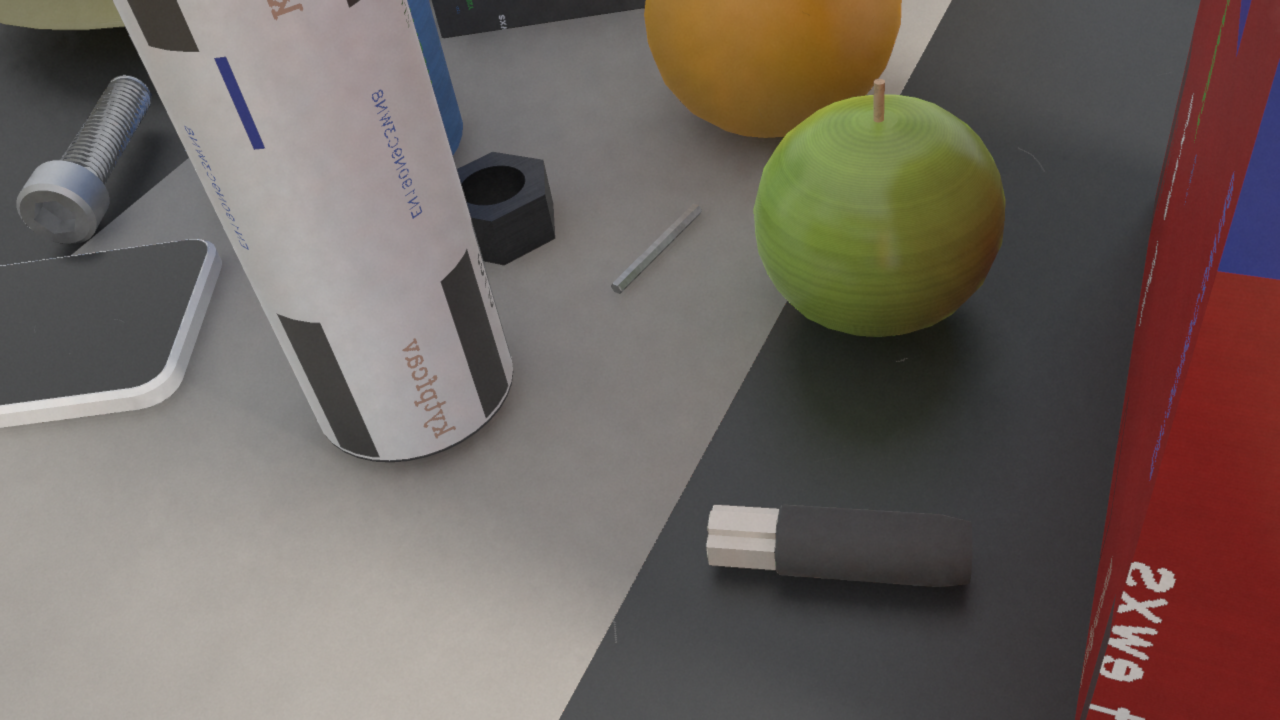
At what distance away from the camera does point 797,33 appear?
1.041 feet

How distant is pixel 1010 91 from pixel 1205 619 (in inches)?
9.92

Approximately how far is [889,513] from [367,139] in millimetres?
133

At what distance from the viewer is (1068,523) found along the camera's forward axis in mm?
246

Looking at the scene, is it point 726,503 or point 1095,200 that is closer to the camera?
point 726,503

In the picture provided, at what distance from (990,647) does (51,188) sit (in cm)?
31.4

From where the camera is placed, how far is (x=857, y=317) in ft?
0.889

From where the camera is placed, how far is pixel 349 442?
279 millimetres

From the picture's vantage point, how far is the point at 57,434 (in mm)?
310

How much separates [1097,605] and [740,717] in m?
0.072

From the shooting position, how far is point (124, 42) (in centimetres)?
48.6

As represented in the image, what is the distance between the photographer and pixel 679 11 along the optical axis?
12.91 inches

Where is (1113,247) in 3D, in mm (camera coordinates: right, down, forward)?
(130, -31, 309)

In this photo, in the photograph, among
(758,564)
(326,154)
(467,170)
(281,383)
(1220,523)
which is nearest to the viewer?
(1220,523)

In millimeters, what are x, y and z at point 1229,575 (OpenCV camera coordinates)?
(78, 28, 147)

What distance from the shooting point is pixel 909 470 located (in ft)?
0.861

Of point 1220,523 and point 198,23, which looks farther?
point 198,23
